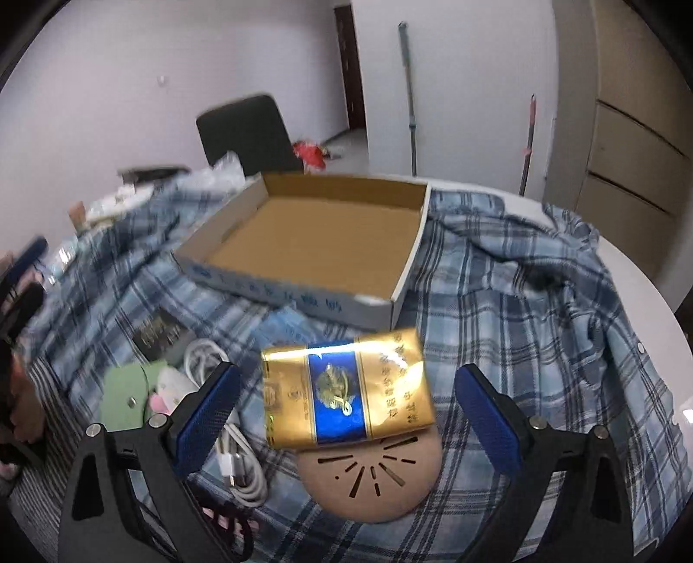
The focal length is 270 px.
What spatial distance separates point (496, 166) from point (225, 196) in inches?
48.95

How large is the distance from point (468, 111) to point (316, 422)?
52.57 inches

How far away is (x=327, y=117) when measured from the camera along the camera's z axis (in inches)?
120.14

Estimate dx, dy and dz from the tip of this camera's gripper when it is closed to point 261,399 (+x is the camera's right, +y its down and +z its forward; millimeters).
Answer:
(-59, 41, 40)

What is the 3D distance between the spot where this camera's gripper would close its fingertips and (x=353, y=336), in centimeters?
7.2

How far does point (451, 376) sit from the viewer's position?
0.164 m

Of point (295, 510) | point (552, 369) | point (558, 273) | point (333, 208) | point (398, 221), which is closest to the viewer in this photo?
point (295, 510)

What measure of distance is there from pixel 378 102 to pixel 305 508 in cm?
143.8

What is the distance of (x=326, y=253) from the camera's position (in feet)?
0.892

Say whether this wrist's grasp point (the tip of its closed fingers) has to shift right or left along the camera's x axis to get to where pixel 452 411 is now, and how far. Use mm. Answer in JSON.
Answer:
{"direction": "right", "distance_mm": 66}

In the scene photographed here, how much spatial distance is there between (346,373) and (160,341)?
170 mm

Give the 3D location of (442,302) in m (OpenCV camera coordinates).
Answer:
(0.082, 0.011, 0.215)

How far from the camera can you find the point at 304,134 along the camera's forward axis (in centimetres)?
273.1

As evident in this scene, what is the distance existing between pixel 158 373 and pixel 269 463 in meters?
0.112

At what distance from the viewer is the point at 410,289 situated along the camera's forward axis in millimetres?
227

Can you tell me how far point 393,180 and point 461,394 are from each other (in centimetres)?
25.7

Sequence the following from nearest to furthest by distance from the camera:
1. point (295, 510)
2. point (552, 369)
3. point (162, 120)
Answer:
point (295, 510) < point (552, 369) < point (162, 120)

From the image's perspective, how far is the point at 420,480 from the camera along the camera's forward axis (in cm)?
10.8

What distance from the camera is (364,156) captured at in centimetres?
270.9

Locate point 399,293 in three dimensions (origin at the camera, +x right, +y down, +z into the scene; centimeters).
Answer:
(3.5, 0.3, 17.1)

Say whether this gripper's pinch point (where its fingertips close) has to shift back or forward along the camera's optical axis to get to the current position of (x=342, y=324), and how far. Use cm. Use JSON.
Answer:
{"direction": "forward", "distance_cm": 7.7}

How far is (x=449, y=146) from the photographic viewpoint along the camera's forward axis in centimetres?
109.6

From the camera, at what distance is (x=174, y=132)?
4.334ft

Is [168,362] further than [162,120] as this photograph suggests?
No

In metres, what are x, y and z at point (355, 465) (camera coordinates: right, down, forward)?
(0.006, 0.095, 0.121)

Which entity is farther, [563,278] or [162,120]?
[162,120]

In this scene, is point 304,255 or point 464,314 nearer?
point 464,314
